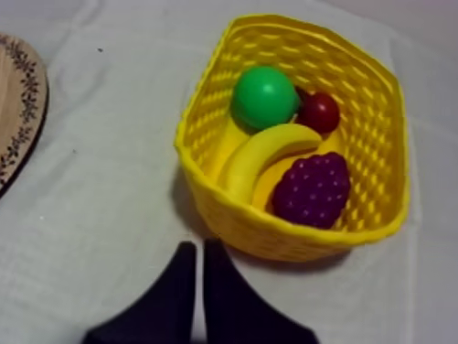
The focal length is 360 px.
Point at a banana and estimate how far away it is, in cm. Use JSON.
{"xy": [267, 151], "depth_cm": 32.4}
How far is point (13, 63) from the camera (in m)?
0.365
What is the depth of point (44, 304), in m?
0.255
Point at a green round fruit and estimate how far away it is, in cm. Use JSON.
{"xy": [264, 97], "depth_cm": 33.7}
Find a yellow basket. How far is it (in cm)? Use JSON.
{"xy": [290, 240], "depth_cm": 22.5}
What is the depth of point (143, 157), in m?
0.337
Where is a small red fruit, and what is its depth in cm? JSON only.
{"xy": [319, 111], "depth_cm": 35.4}
